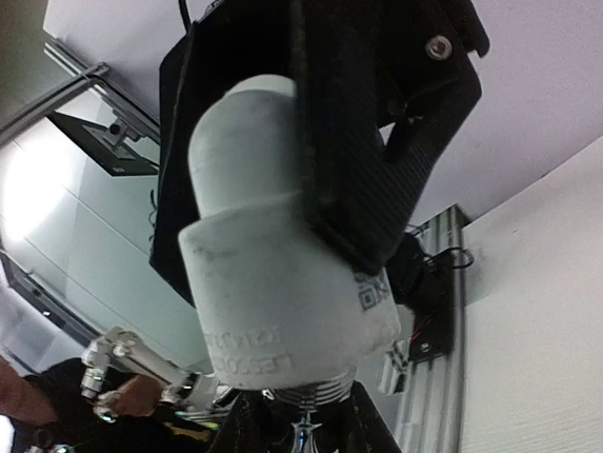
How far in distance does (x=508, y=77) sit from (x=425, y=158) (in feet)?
1.668

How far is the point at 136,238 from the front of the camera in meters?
1.701

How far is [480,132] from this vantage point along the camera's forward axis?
1.700ft

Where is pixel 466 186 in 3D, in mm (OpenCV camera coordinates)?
(291, -68, 592)

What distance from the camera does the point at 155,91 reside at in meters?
0.645

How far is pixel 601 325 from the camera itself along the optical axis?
0.941 ft

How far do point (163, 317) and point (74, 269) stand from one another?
0.809 metres

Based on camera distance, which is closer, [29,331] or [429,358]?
[429,358]

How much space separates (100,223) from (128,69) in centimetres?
136.1

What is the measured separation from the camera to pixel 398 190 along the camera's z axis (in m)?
0.061

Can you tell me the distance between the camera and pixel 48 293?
297.6 cm

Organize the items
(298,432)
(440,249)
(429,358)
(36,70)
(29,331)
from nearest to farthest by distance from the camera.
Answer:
(298,432), (429,358), (440,249), (36,70), (29,331)

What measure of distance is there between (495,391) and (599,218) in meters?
0.258

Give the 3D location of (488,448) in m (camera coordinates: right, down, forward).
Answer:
(0.206, 0.246, 0.313)

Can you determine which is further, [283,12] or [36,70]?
[36,70]

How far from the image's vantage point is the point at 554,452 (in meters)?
0.246

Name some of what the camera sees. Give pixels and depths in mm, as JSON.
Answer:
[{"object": "white fitting", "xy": [286, 279], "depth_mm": 52}]

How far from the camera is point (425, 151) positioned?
0.235 ft
